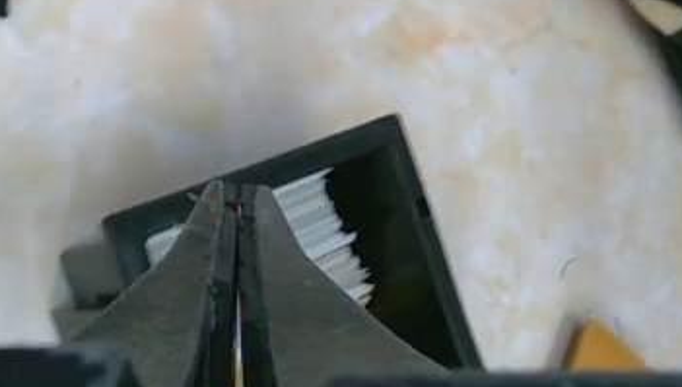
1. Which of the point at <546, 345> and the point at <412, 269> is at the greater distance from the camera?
point at <546, 345>
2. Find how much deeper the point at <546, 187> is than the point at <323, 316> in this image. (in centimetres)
38.1
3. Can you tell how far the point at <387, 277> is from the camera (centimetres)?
32.0
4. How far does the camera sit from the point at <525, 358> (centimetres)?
44.3
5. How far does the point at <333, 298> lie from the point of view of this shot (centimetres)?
9.7
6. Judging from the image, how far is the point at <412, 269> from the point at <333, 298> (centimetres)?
21.8
